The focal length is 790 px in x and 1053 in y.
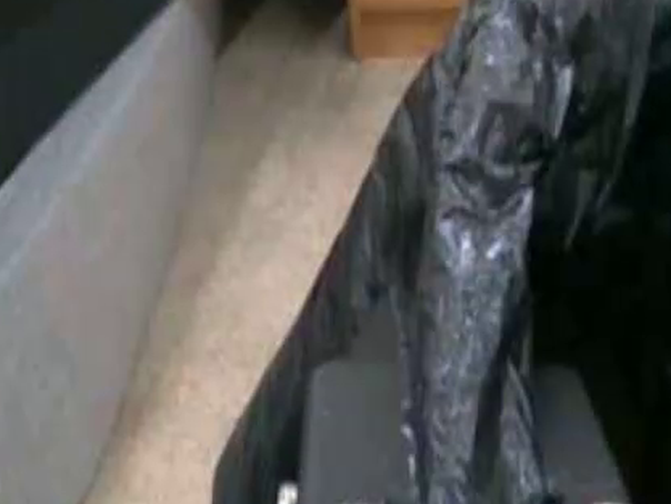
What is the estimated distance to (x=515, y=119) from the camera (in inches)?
4.48

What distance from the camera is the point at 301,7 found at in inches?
51.51

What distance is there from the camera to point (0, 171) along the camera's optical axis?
555 mm

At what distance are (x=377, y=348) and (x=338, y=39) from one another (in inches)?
43.42

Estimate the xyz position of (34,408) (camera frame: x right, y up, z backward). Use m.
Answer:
(-0.204, -0.080, -0.532)

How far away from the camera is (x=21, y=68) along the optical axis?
57.0cm

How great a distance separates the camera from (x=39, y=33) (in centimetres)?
59.0

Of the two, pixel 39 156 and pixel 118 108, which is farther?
pixel 118 108

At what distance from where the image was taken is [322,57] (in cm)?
115.2

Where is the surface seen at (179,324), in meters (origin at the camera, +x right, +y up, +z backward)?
(-0.147, -0.052, -0.744)

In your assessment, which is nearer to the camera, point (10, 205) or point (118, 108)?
point (10, 205)

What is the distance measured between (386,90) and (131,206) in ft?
1.505

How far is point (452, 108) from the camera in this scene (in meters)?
0.117

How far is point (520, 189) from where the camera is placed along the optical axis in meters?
0.111

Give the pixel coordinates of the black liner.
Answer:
(467,448)

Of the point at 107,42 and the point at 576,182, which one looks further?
the point at 107,42

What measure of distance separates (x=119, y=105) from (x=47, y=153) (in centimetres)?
9.7

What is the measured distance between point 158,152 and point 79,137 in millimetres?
138
